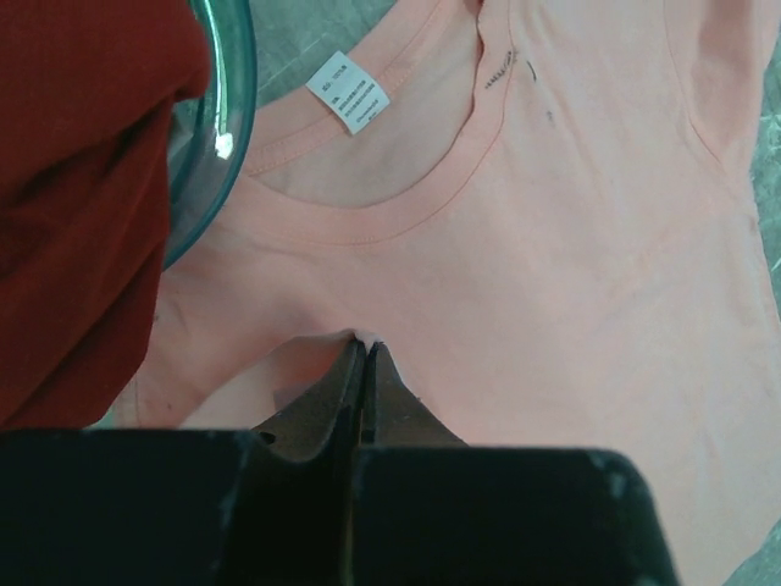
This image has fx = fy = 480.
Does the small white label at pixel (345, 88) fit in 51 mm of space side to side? yep
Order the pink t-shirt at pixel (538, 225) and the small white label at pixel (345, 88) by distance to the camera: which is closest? the small white label
